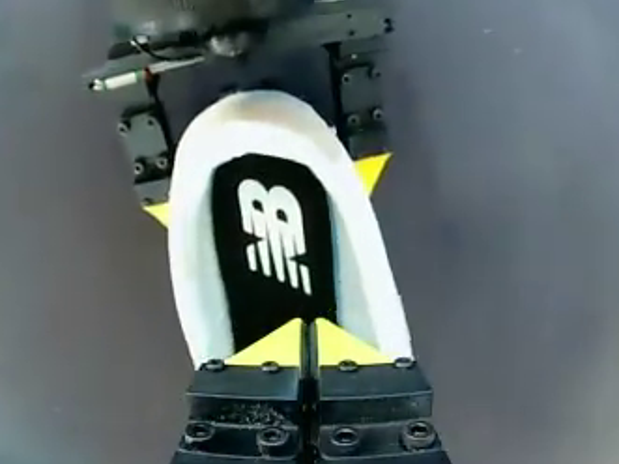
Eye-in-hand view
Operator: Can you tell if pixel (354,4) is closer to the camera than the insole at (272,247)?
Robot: Yes
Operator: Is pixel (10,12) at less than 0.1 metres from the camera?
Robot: No
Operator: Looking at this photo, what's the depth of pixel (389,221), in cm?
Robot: 23.8 centimetres
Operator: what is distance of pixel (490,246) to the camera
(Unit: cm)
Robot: 24.4 centimetres
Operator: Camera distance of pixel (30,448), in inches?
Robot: 9.6 inches
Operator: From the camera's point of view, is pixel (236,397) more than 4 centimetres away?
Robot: Yes
